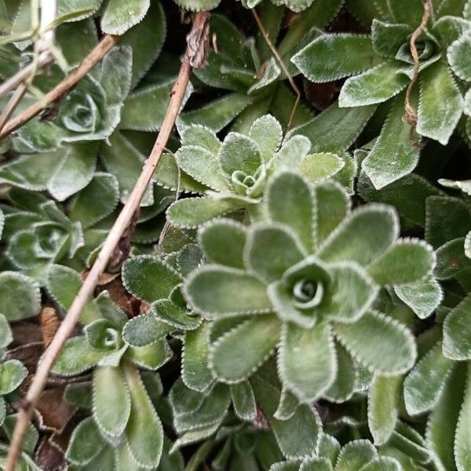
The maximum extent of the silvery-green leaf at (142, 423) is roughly twenty-five millimetres.
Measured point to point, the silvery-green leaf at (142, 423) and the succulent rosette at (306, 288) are sixty-three millimetres apart.
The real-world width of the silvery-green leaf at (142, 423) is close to nine millimetres.
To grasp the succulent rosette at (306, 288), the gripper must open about fifty millimetres.
